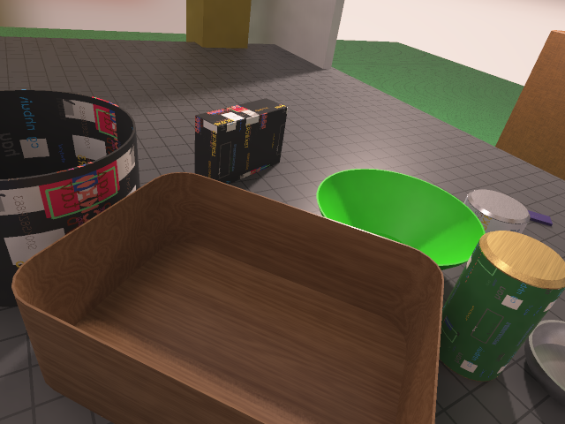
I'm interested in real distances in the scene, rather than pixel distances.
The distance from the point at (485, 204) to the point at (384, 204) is 0.15m.
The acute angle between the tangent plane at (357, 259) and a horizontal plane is 90 degrees.
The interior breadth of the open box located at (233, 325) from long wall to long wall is 0.19m.
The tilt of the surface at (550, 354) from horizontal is 0 degrees.
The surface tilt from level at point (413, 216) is 43 degrees.
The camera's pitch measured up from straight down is 56 degrees.
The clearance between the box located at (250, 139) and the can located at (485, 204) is 0.29m.
